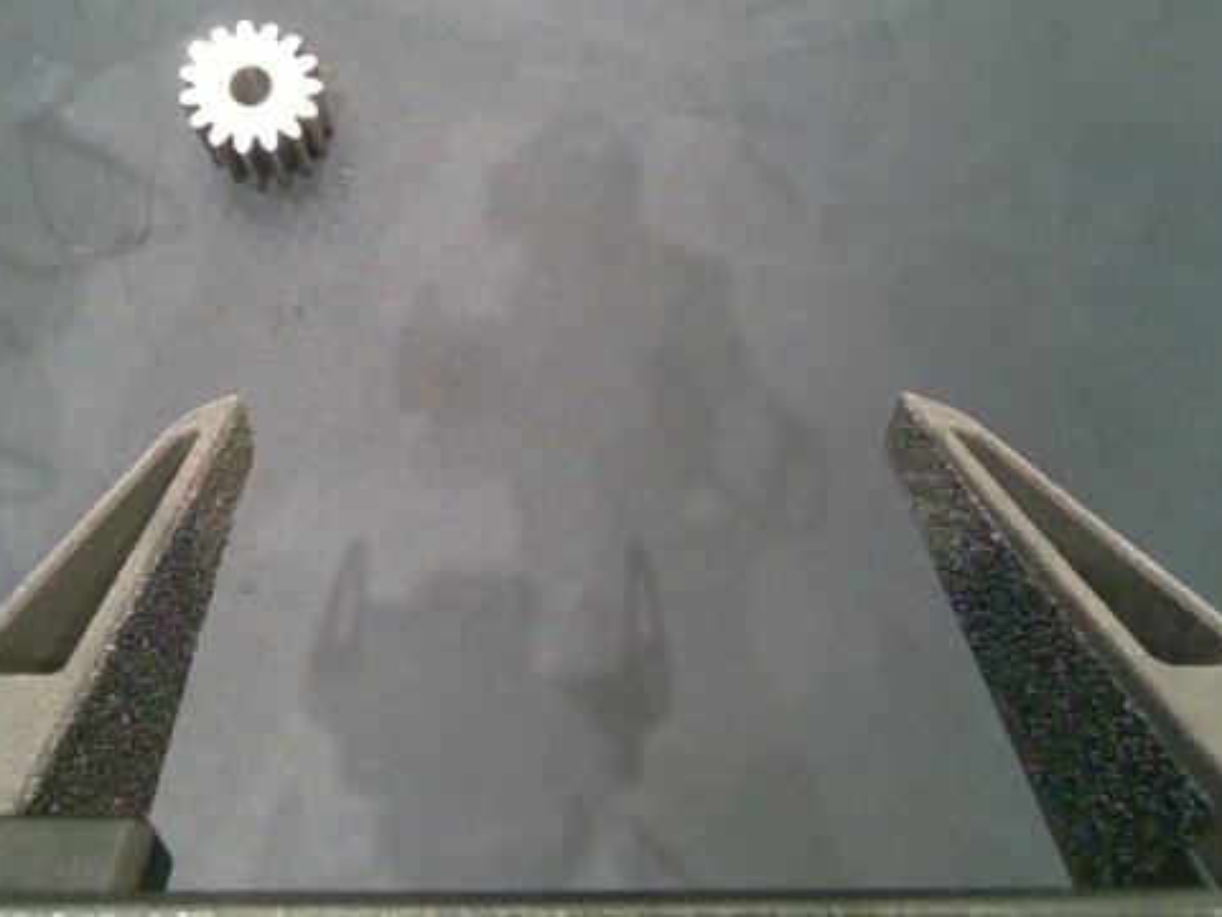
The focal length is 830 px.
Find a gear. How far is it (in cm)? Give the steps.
Pixel: (253, 98)
Endpoints: (202, 137), (317, 67)
Apparent size = √((317 - 202)² + (137 - 67)²) = 135 px
Actual size ≈ 4.8 cm
Distance from the camera = focal length × actual size / apparent size = 830 × 4.8 / 135 = 29.5 cm
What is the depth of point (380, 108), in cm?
32.4
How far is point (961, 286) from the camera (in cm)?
32.7
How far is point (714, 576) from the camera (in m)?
0.31
